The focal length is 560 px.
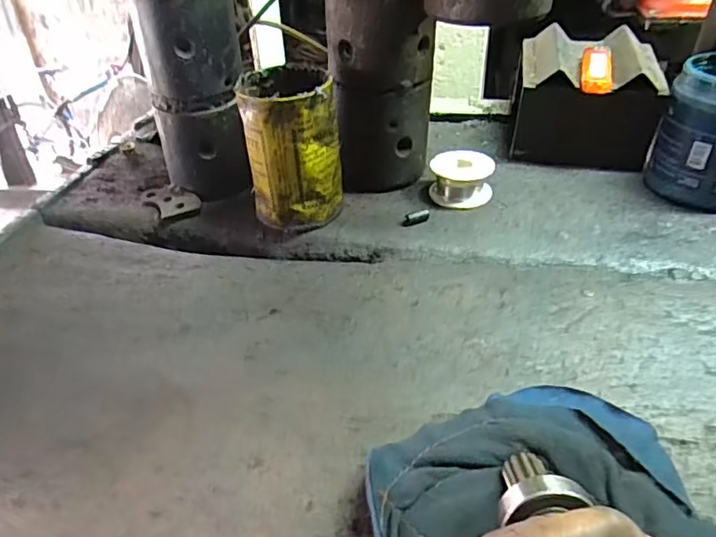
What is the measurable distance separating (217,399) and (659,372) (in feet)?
0.865

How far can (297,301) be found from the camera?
403 millimetres

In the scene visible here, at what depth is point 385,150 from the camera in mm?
483

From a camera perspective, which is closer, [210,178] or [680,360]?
[680,360]

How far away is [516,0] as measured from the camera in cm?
37.3

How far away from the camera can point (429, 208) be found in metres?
0.475

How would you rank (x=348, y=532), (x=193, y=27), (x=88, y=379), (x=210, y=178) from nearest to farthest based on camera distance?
(x=348, y=532)
(x=88, y=379)
(x=193, y=27)
(x=210, y=178)

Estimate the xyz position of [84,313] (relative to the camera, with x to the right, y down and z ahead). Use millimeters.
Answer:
(-200, 33, 401)

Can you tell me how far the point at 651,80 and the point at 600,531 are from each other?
41.6 cm

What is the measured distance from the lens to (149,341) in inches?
14.83

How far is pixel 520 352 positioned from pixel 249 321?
0.183m

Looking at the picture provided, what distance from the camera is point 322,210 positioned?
0.460 metres

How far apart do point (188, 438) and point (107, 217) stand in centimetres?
26.1

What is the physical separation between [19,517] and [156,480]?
0.068 meters

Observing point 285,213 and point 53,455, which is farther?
point 285,213

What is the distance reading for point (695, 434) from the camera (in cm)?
29.9

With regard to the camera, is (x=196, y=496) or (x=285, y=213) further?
(x=285, y=213)

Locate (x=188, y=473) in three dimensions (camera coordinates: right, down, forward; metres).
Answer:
(-0.091, 0.110, 0.296)

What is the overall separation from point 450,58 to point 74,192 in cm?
49.3

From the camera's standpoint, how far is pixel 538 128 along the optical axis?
1.700 feet

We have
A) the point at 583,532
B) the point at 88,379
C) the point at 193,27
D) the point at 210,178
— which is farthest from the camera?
the point at 210,178

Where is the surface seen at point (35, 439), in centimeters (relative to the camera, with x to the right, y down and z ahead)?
(-18.8, 9.9, 31.8)

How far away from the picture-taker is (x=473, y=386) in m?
0.338
